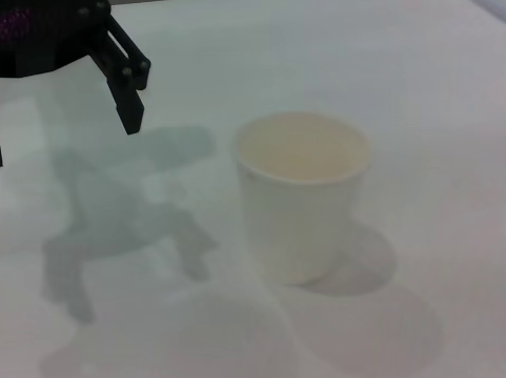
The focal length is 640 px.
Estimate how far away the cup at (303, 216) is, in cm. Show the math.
Physical size ≈ 9.9 cm
Edges: (303, 112), (303, 282)
Size in the image = 282 - 112 = 170 px
Distance = focal length × physical size / size in the image = 640 × 9.9 / 170 = 37.3 cm
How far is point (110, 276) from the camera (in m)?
0.387
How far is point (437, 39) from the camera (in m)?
0.646
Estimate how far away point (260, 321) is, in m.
0.355
